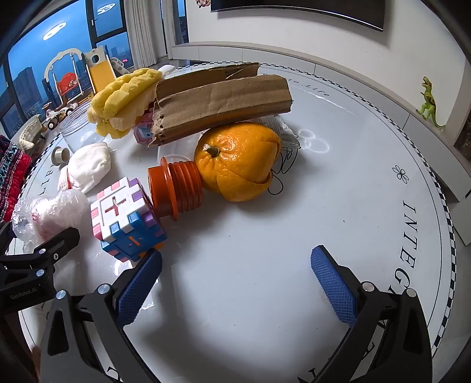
will need to grip the orange fruit, how wide is it

Around 5.0 cm, I'd say.

When you look at this picture and think about how far things are from the camera, which would you say is nearer, the white cloth at (90,162) or the orange fruit?

The orange fruit is nearer.

distance from the block cube at (125,222) to the orange fruit at (236,156)?

About 7.2 cm, straight-line.

